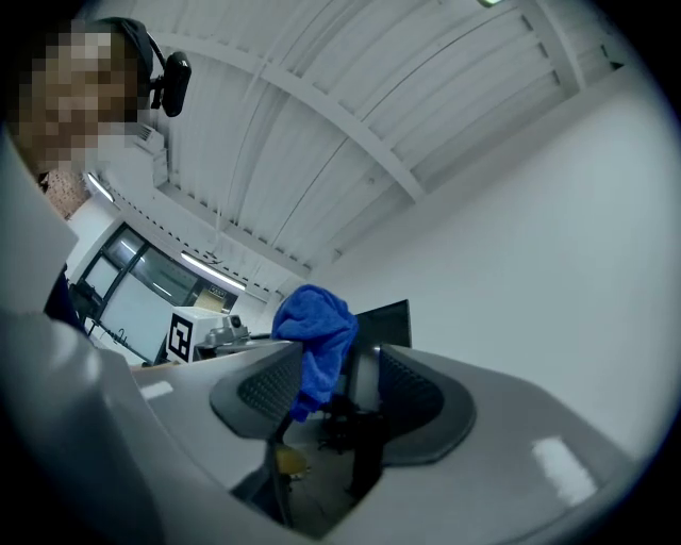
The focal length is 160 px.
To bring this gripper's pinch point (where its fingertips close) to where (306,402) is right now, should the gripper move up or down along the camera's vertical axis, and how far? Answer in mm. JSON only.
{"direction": "down", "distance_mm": 105}

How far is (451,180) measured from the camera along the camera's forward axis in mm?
899

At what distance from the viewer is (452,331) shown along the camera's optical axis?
0.543m

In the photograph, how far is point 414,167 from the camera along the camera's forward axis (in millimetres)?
1060

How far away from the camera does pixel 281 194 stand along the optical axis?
56.55 inches

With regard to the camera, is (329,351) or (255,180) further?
(255,180)

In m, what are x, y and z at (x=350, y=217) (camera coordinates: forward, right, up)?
(1.539, 0.078, 0.498)

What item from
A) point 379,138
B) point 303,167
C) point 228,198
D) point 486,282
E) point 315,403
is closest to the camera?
point 315,403

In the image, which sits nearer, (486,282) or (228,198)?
(486,282)

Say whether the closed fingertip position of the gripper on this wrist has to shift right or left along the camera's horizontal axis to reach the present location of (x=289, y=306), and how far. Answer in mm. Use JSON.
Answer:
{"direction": "left", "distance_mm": 55}

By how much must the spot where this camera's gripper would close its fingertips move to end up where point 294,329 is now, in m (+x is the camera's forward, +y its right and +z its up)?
(0.055, -0.044, -0.012)

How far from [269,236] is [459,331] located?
6.852ft

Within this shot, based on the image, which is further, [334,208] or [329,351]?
[334,208]

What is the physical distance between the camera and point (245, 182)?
1.365m

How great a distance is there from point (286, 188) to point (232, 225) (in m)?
1.018

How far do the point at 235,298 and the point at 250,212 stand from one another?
2.351m

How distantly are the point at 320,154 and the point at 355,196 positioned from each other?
0.456m

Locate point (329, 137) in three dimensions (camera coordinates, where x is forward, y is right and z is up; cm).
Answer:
(99.5, -9.8, 96.0)

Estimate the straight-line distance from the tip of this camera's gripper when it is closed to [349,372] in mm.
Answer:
272

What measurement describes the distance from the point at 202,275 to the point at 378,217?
363.7cm

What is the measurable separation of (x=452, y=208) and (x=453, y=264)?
38.4 centimetres

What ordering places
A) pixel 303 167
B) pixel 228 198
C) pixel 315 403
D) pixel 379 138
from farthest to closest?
pixel 228 198
pixel 303 167
pixel 379 138
pixel 315 403

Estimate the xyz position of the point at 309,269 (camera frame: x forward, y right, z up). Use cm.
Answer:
(234.1, -49.3, -2.1)

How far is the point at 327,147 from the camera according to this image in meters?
1.054

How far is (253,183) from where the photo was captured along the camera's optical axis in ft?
4.497

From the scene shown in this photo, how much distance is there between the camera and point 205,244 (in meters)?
2.309

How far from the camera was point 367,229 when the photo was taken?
5.120 ft
